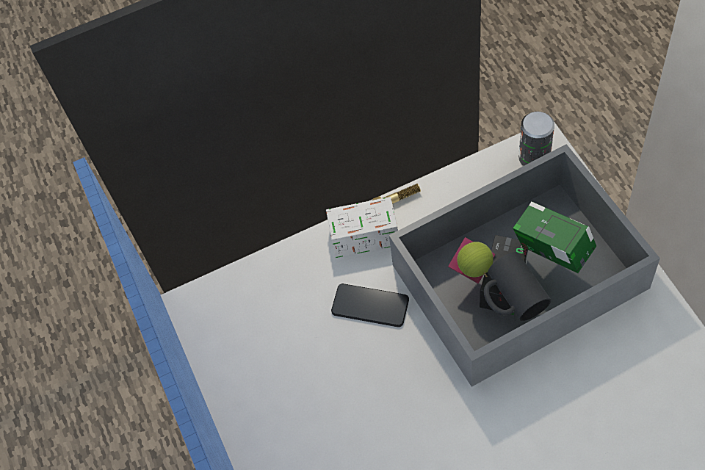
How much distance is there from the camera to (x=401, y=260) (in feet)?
6.48

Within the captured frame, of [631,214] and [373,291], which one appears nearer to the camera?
[373,291]

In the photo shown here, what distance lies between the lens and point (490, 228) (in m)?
2.09

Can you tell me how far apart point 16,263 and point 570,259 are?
1878 mm

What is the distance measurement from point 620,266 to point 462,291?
1.025 feet

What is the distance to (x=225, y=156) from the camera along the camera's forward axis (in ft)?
7.82

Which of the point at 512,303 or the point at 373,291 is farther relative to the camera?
the point at 373,291

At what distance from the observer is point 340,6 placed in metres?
2.16

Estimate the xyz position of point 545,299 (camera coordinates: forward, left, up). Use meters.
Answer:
(1.899, -0.353, -0.119)

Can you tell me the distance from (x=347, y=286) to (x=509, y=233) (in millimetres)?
343

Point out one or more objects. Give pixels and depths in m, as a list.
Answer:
- phone (370, 305): 2.026 m
- mug (516, 288): 1.870 m

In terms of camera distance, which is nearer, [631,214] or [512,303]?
[512,303]

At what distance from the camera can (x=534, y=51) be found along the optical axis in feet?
10.96

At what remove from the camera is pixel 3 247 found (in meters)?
3.15

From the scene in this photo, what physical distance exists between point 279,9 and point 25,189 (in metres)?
1.49

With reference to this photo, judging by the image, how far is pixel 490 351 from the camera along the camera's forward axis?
1.83m

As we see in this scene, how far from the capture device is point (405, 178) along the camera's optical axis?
280.0cm

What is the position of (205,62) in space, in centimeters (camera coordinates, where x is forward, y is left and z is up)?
(211.6, 29.9, 35.1)
